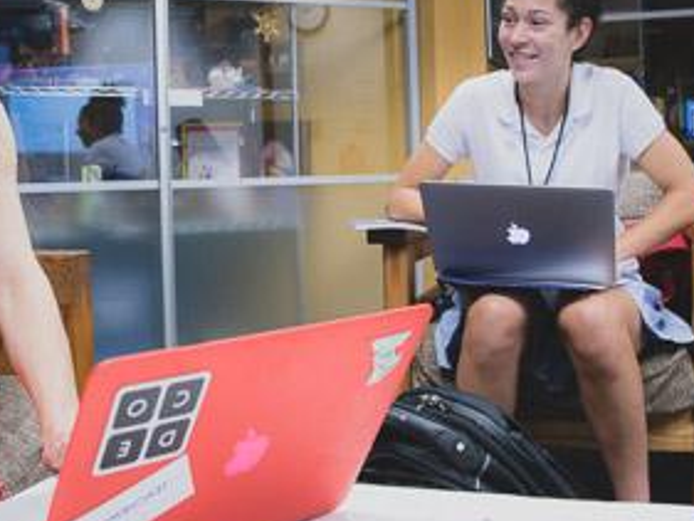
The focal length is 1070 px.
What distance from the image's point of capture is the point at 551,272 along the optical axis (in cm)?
199

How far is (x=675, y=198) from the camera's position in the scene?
2186 mm

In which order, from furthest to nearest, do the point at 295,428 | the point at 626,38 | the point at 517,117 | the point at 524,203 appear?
the point at 626,38
the point at 517,117
the point at 524,203
the point at 295,428

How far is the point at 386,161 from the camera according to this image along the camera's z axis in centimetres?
510

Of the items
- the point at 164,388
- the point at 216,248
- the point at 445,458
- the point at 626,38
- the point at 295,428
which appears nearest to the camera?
the point at 164,388

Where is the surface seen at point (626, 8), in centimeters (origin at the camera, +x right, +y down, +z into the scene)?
(153, -138, 581)

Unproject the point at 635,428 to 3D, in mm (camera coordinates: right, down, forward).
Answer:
(541, 312, 2044)

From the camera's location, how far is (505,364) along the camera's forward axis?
206cm

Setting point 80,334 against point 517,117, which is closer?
point 80,334

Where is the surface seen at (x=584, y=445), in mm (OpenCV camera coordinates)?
(471, 366, 2170)

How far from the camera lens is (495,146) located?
92.4 inches

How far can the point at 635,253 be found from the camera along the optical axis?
214cm

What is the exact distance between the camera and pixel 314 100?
4.91 meters

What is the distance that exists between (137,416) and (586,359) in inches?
57.5

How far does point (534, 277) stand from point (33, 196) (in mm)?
2590

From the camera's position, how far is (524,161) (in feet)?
7.63

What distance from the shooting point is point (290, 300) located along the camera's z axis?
4.83 m

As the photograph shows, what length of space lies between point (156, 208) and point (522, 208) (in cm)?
266

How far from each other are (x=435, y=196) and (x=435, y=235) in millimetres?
98

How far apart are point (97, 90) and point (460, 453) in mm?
3100

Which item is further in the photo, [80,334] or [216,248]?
[216,248]

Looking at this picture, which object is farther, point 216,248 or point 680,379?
point 216,248

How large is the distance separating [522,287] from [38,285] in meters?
0.95
